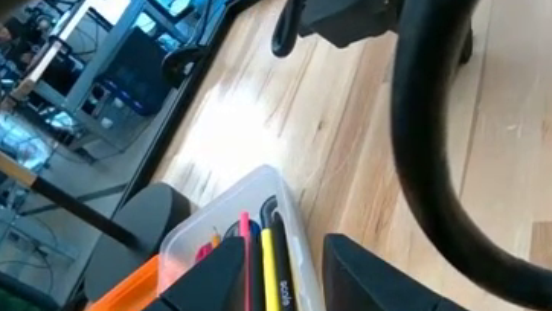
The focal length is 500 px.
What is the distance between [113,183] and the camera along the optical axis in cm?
326.1

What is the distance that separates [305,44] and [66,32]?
10.746 ft

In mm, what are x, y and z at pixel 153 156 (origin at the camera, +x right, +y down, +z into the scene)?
(-172, 1, 682)

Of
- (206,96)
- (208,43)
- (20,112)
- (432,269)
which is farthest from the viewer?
(20,112)

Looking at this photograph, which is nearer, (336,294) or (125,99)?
(336,294)

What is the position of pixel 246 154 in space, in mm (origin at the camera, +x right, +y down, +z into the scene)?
(-32, 0, 520)

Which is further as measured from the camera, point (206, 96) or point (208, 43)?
point (208, 43)

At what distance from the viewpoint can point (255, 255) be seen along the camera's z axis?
1.213 feet

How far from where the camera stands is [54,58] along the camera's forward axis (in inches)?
133.69

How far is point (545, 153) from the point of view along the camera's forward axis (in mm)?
285

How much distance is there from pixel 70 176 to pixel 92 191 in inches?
11.28

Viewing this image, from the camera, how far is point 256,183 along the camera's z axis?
41.2 centimetres

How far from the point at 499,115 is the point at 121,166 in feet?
10.738

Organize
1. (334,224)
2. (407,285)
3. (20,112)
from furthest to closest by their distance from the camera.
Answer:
(20,112)
(334,224)
(407,285)

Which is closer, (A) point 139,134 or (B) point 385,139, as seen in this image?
(B) point 385,139

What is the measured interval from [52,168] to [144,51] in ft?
3.587

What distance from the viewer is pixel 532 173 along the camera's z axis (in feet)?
0.926

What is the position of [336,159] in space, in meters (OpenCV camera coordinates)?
(0.049, 0.003, 0.410)

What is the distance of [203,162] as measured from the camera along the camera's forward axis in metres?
0.581

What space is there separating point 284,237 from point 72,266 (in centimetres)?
308.5

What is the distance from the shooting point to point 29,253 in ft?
10.048

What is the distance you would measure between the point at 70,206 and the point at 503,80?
40.4 cm

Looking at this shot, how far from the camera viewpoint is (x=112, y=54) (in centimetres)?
341.3
